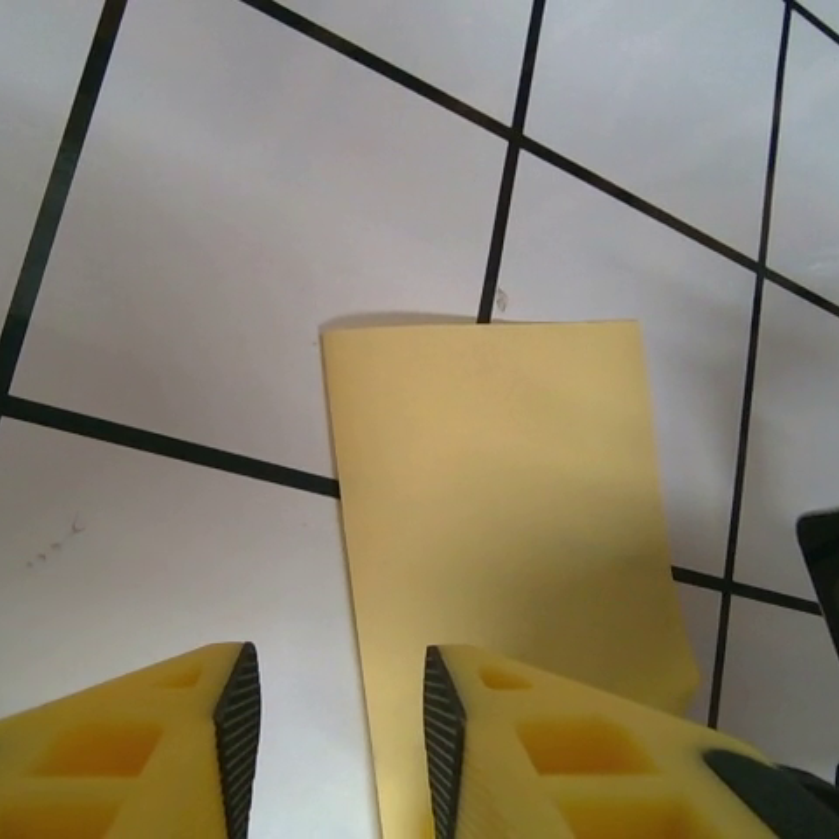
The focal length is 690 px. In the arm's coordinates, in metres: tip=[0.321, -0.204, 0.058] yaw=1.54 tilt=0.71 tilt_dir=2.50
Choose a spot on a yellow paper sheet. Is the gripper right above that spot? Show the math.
Yellow paper sheet: at (504, 525)
Spot straight below the gripper: (228, 616)
Gap right in the picture ≈ 0.069 m
Gap up in the picture ≈ 0.017 m
Picture right, in the arm's axes = (cos(yaw), sin(yaw)) = (cos(1.54), sin(1.54)) = (0.031, 1.000)
Picture up, in the arm's axes = (-sin(yaw), cos(yaw)) = (-1.000, 0.031)
Move = gap right × picture right + gap up × picture up = 0.069 × (0.031, 1.000) + 0.017 × (-1.000, 0.031) = (-0.015, 0.070) m
Goal = tip + move = (0.321, -0.204) + (-0.015, 0.070) = (0.306, -0.134) m
Distance to move = √((-0.015)² + 0.070²) = 0.072 m
Lined up (within 0.02 m)? 0.072 ≥ 0.02, so no
